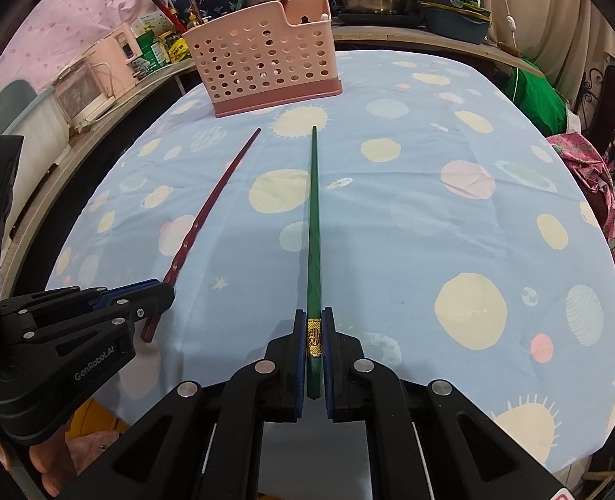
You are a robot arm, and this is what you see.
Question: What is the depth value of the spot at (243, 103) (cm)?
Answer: Roughly 29.6 centimeters.

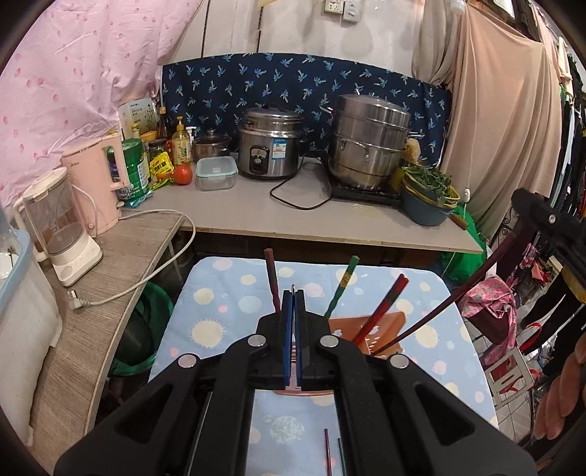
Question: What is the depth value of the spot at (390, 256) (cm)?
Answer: Roughly 83.2 centimeters.

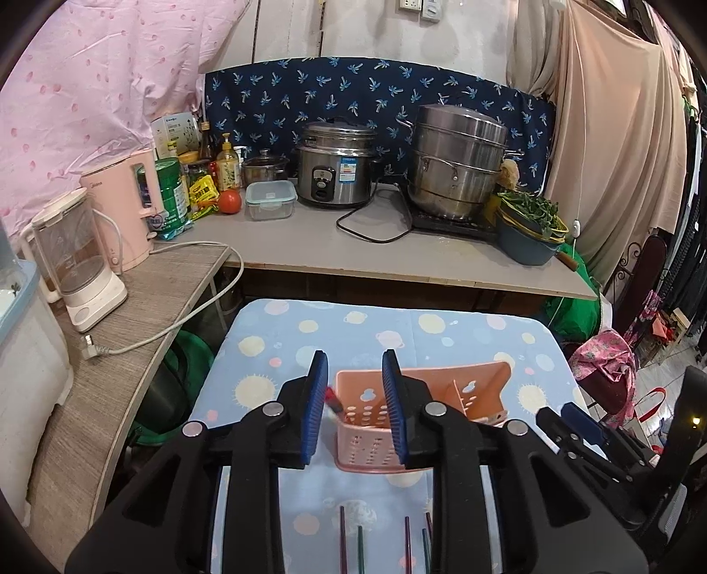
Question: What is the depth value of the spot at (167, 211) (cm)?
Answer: Roughly 56.9 centimeters.

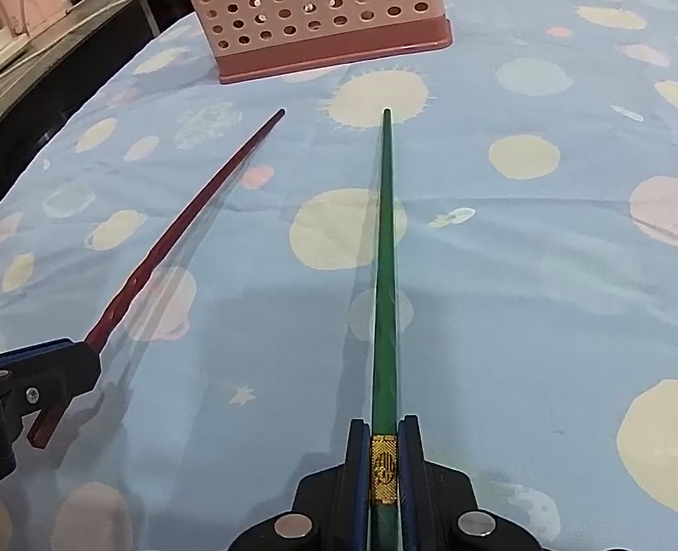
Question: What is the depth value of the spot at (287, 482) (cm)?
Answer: Roughly 14.3 centimeters.

